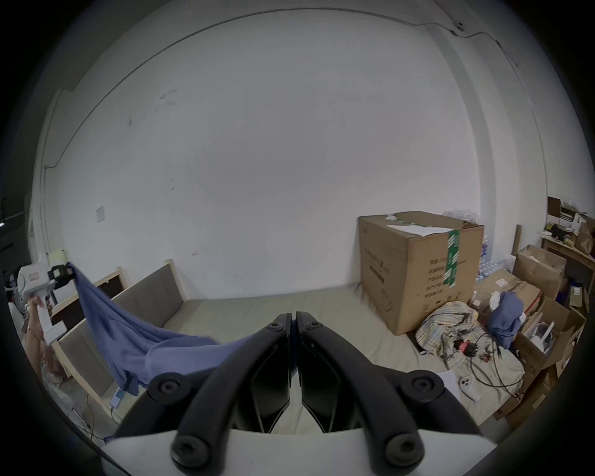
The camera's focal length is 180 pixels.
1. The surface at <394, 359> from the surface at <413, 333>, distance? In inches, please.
7.8 in
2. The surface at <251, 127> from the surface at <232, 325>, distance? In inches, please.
50.7 in
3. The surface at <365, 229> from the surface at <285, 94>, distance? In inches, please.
42.5 in
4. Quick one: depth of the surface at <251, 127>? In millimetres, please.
1025 mm
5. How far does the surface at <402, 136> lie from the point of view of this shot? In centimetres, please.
98.0 cm
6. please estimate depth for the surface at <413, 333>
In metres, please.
0.653 m
